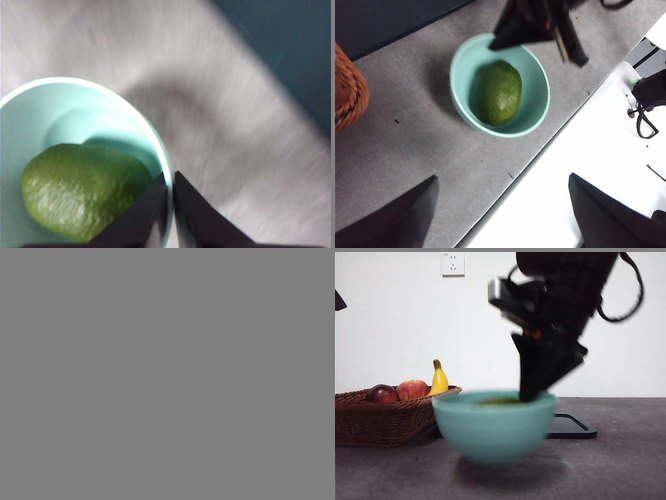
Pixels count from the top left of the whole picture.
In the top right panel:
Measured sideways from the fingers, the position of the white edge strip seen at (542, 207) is 0.05 m to the right.
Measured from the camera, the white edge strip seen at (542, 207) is 0.33 m away.
